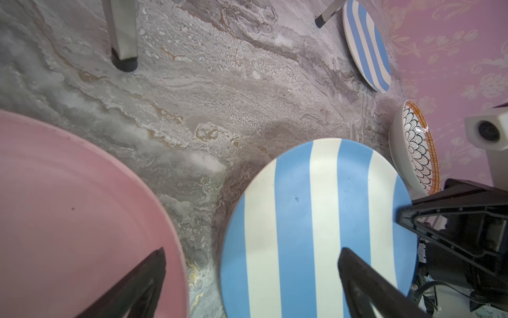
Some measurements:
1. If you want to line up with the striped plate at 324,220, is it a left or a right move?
right
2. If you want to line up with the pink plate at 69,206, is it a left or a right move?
left
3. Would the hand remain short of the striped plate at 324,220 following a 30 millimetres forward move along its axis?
yep
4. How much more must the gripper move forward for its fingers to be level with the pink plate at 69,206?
0.018 metres
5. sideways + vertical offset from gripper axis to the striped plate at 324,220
right: 0.069 metres, down: 0.040 metres
